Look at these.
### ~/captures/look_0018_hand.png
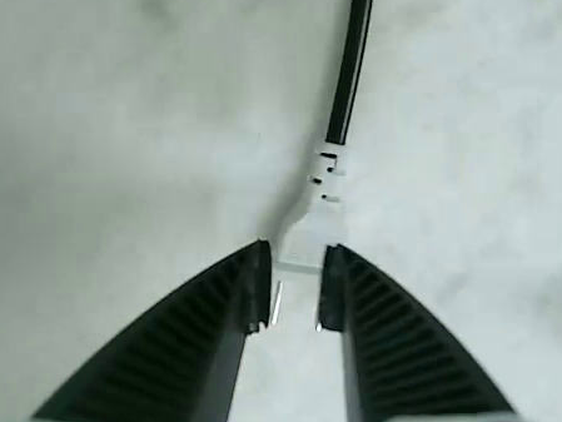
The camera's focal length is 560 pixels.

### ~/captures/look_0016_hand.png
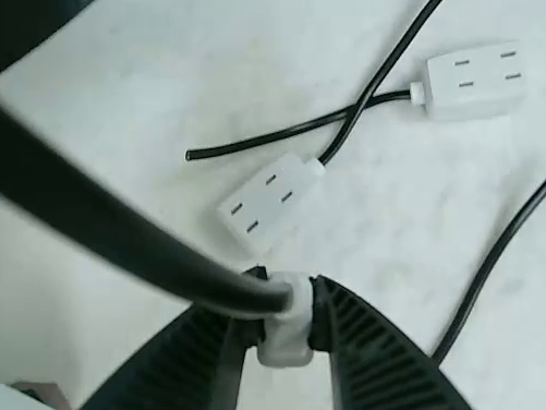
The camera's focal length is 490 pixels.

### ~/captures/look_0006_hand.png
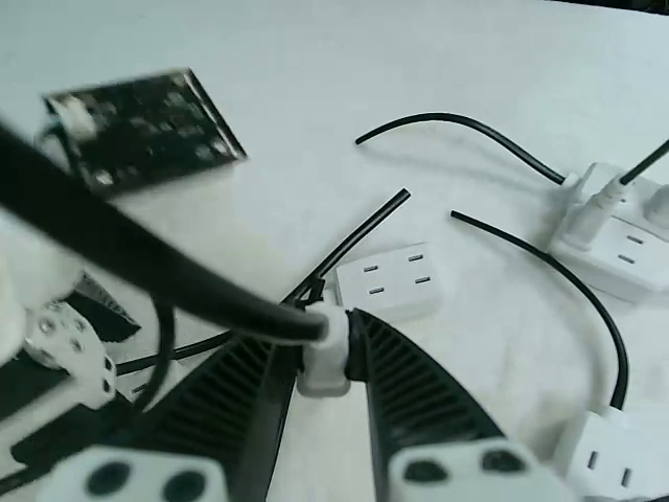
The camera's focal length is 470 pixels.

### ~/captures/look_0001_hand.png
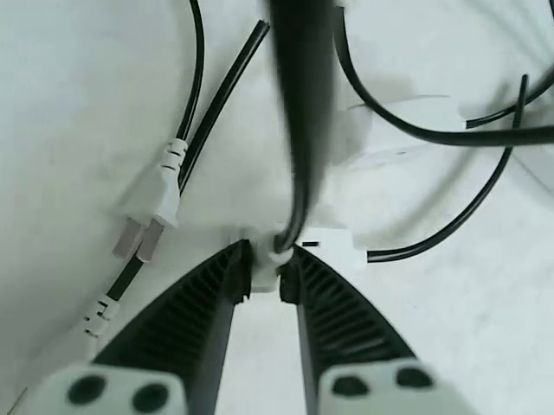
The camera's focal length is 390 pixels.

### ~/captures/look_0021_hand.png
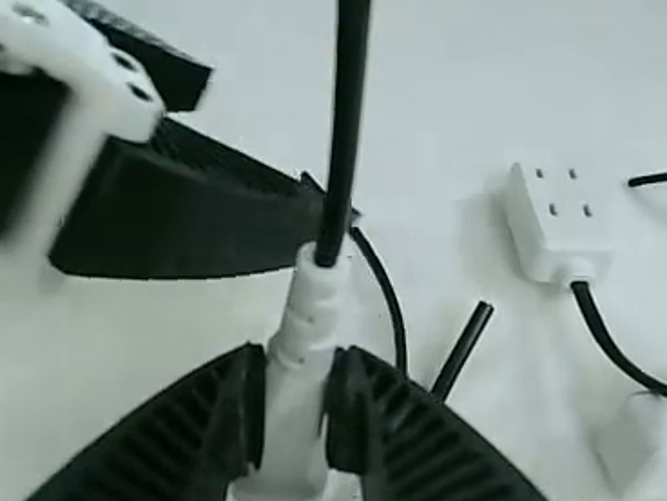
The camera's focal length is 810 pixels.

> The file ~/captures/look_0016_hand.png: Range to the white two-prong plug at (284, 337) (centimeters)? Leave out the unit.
12.4
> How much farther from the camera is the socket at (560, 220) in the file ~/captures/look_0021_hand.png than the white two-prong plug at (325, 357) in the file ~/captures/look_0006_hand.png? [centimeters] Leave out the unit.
14.8
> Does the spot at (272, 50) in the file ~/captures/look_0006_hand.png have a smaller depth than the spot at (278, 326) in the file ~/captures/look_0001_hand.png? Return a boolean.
False
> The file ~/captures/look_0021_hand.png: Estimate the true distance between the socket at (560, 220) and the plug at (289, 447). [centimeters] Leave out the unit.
16.3
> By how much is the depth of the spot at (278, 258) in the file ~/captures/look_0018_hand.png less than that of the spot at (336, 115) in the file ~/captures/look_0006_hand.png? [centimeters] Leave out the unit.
14.6
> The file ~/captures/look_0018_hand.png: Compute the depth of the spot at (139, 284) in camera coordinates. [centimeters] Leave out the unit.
16.1
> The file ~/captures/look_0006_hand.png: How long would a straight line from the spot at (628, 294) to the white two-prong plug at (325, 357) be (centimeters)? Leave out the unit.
17.4
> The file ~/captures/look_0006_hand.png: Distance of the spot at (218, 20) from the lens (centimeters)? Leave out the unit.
35.4
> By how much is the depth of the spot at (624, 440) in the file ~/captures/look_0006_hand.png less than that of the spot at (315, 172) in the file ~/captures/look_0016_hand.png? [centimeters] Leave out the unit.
6.0
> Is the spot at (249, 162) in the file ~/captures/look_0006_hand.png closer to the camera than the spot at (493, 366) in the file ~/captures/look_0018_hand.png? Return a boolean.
False
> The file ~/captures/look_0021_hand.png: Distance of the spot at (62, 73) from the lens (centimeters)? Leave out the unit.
11.2
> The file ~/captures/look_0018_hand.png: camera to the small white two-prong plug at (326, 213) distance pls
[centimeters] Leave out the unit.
15.4
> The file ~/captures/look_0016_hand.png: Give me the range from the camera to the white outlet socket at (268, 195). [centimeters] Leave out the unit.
25.6
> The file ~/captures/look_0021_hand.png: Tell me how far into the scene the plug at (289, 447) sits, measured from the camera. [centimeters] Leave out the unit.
13.5
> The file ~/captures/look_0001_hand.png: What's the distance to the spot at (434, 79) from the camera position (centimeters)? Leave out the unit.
19.1
